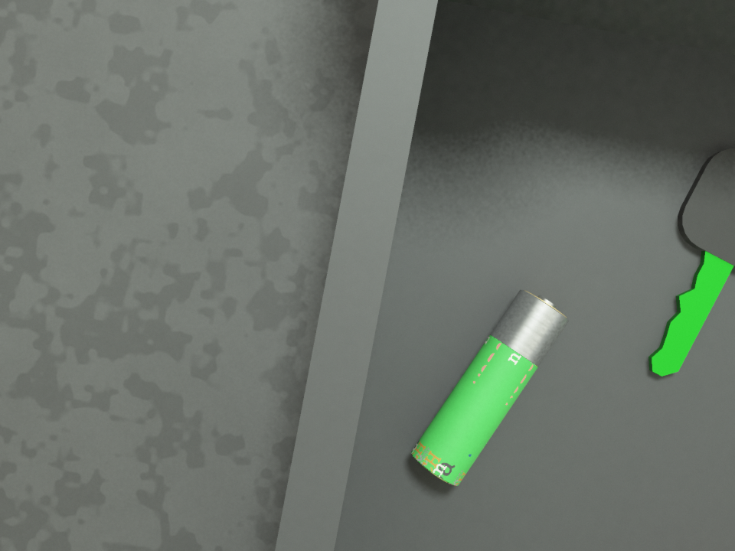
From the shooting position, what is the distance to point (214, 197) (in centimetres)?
22.4

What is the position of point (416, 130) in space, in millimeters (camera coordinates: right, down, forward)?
(13, -37, 221)

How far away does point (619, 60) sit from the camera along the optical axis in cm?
22.0

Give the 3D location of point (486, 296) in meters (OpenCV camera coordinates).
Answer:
(0.031, 0.005, 0.221)

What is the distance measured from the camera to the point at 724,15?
0.194m

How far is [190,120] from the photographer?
224 millimetres

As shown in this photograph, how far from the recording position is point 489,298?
221mm

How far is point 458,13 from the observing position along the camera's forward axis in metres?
0.220

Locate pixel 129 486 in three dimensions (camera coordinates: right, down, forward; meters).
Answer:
(-0.063, 0.056, 0.225)

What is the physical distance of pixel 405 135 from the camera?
149mm

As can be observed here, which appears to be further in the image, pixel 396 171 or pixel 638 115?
pixel 638 115

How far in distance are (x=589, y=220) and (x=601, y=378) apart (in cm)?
4.1

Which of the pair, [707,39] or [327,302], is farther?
[707,39]

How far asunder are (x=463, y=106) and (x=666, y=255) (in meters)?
0.065

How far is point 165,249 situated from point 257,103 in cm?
4.5

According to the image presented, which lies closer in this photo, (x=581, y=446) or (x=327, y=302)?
(x=327, y=302)

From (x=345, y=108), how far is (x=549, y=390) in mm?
91

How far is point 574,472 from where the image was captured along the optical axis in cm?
22.2

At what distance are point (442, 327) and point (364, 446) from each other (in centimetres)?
3.7

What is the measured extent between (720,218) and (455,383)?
3.12 inches

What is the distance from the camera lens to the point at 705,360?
22.1 centimetres
